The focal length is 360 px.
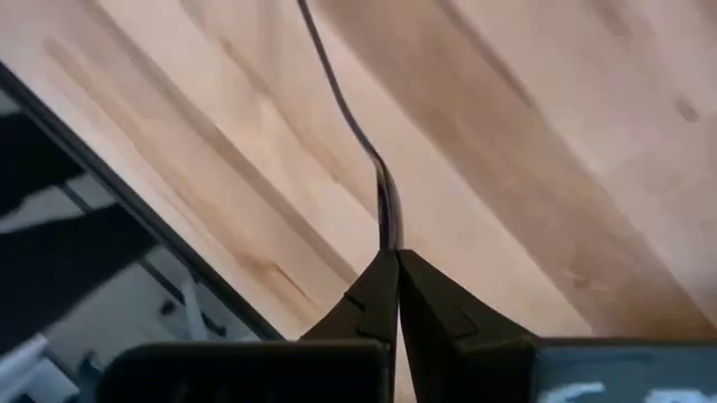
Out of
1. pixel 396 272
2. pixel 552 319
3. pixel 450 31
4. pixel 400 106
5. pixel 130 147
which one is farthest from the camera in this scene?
pixel 130 147

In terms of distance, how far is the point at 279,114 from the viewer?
195 millimetres

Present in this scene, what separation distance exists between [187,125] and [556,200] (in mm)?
206

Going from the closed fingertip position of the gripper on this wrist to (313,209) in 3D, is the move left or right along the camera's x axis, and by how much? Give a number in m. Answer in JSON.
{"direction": "left", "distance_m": 0.040}

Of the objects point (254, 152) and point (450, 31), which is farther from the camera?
point (254, 152)

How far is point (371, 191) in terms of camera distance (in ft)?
0.650

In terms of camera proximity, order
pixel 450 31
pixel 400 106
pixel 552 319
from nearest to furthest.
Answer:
pixel 450 31
pixel 400 106
pixel 552 319

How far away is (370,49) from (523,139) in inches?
3.14

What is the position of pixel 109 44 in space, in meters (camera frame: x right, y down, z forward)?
(-0.148, -0.092, 0.209)

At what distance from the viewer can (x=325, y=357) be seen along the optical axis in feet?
0.114

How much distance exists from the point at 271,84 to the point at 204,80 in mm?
42

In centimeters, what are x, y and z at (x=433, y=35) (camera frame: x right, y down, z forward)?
(2.9, -7.1, 15.4)

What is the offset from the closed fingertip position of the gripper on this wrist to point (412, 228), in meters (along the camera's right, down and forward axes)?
(0.016, -0.004, 0.091)

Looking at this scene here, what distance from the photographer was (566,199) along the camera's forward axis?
0.547ft

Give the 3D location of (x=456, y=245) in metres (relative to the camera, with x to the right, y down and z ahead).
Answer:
(0.050, 0.023, 0.196)

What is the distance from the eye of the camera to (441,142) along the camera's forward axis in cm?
17.4

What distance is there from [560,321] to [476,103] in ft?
0.419

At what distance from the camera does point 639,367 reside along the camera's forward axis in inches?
1.38

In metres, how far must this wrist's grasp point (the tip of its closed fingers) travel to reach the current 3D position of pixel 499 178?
0.088

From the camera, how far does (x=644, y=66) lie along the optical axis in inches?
5.34

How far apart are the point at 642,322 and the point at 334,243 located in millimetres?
167

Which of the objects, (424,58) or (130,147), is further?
(130,147)

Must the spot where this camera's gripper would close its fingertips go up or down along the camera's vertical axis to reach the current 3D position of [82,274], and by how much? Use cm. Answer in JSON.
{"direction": "down", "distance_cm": 10.1}

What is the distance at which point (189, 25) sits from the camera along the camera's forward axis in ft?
0.615

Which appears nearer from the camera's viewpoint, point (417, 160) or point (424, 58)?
point (424, 58)

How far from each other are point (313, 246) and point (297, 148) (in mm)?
64

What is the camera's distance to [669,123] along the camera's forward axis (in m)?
0.141
